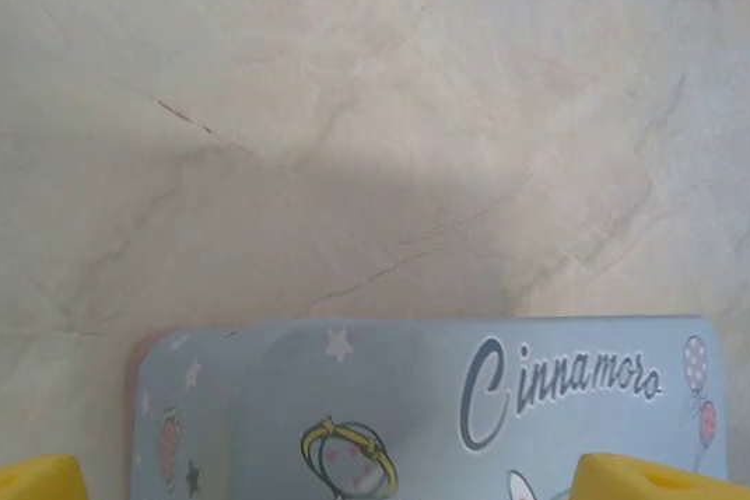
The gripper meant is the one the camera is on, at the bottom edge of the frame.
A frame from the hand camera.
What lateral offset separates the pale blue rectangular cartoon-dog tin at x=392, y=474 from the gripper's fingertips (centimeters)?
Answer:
1.2 right
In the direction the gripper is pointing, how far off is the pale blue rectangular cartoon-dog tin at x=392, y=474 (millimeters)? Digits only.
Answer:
6
